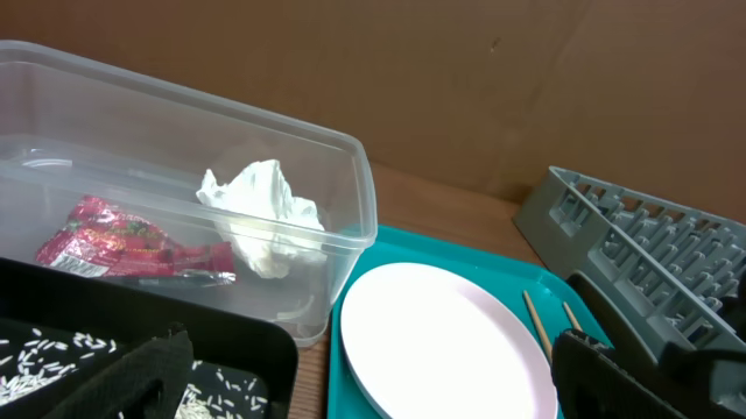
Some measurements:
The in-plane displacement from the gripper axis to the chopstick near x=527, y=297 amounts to 17.7 centimeters right and 21.0 centimeters down.
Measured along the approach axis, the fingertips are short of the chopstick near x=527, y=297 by 27.8 centimeters.
